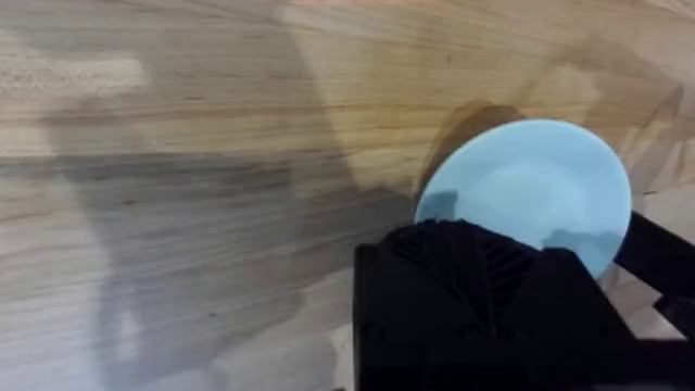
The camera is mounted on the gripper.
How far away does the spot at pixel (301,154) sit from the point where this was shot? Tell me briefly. Measured from the camera, the spot at pixel (301,154) is 161 millimetres away.
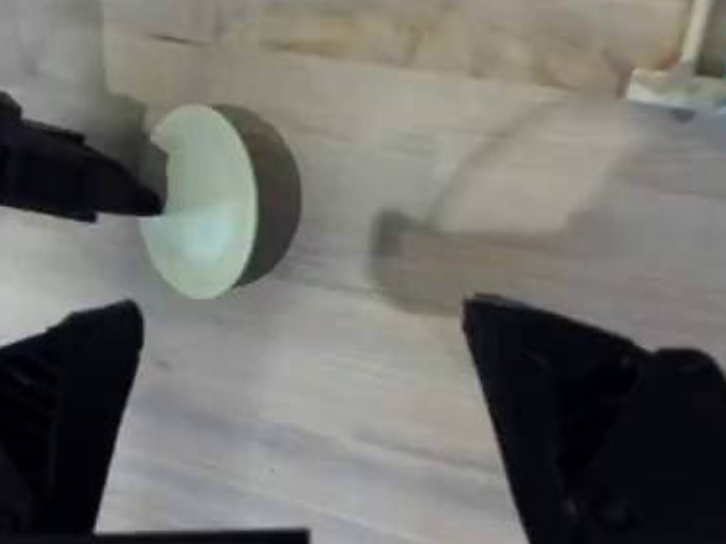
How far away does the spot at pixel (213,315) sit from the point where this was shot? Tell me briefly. Measured from the camera, the spot at pixel (213,315) is 447 millimetres away.
